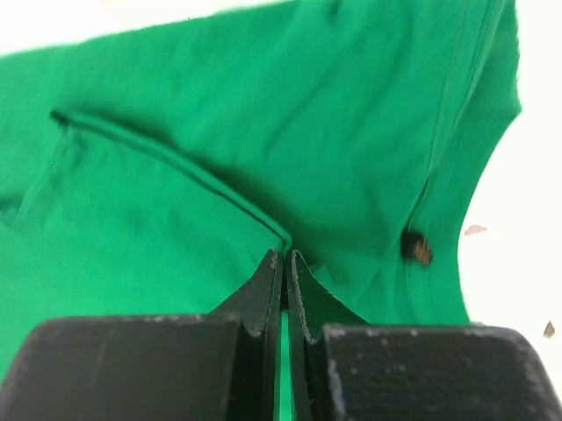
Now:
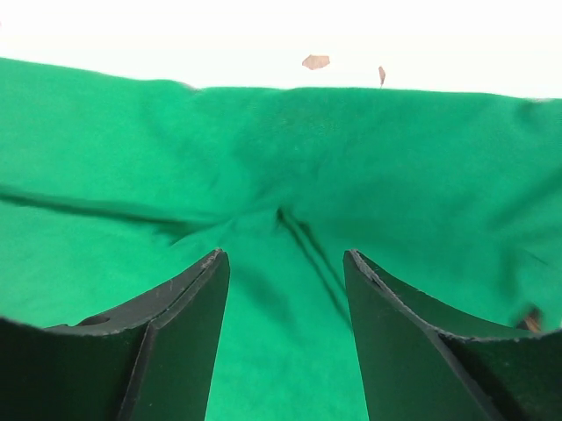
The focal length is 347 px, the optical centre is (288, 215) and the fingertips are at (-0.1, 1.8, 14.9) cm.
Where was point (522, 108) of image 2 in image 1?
[330, 5]
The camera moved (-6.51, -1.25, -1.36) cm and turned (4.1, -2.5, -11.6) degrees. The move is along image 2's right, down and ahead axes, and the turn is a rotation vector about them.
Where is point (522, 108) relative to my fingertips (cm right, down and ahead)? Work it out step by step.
Match in image 1: (330, 5)
Lens distortion: small
With the camera's turn undone = (330, 5) rotated by (-4.1, 2.5, 11.6) degrees = (381, 49)
Disparity in x = 381 - 522 = -141 px
Pixels from centre = 381 - 288 = 93 px
Depth = (focal length * move right - pixels from centre * move ahead) / disparity = (347 * (-6.51) - 93 * (-1.36)) / (-141) = (-2258.97 - (-126.48)) / (-141) = -2132.49 / (-141) = 15.1 cm
Right of the camera ≈ 10.4 cm
Down from the camera ≈ -4.8 cm
Offset = (right, down, depth) - fingertips = (10.4, -4.8, 15.1) - (-0.1, 1.8, 14.9) = (10.5, -6.6, 0.2) cm
Is that point where the fingertips would close? no
